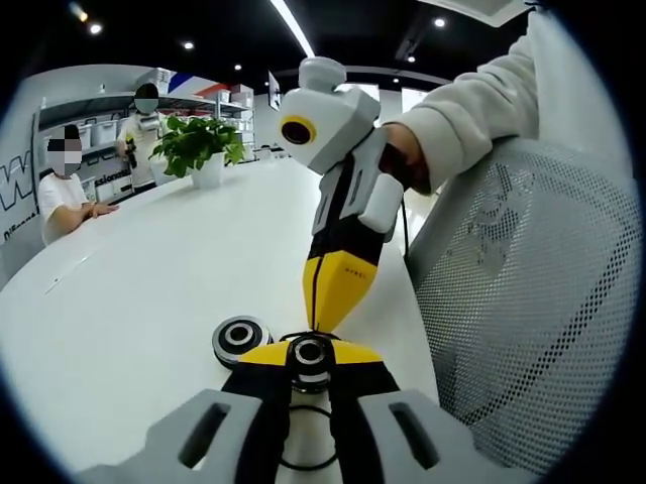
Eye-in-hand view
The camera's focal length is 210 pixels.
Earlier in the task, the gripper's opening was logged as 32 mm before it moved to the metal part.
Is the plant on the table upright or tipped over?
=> The plant is standing upright in its pot.
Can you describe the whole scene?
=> A gripper with black and yellow fingertips is at a round metal part over a white table, with a similar part lying beside it. A second, white handheld gripper with a yellow tip reaches in from above, held by someone in a light sleeve. Behind the table are a leafy plant, shelves and two people in a room with a dark ceiling.
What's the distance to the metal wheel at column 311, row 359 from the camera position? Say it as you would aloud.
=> twelve centimetres
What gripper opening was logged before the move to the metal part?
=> It was 32 mm.
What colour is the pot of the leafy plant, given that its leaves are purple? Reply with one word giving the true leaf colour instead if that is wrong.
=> Green
